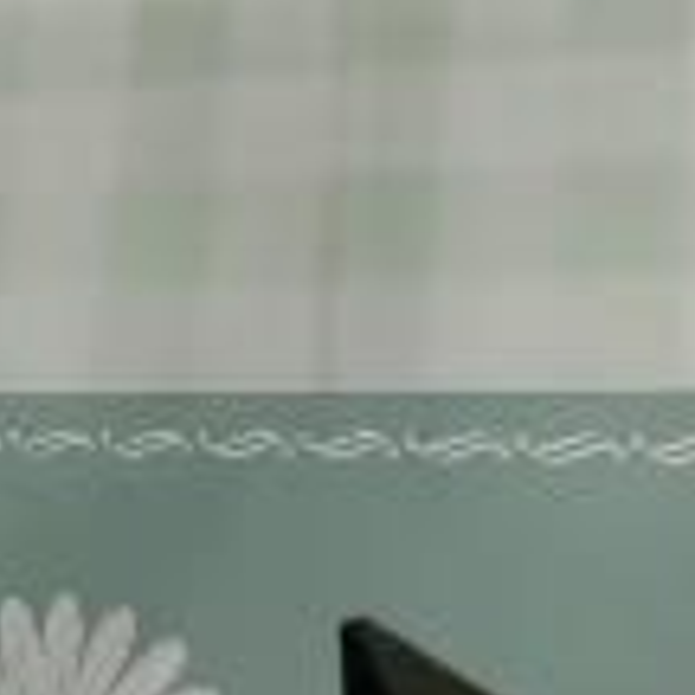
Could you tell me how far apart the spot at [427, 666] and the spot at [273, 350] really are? 32.9 cm
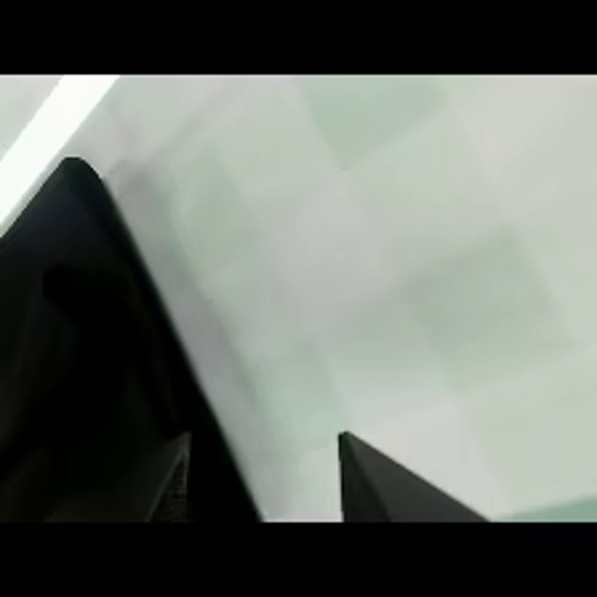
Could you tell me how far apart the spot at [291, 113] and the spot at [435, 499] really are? 14.1 cm
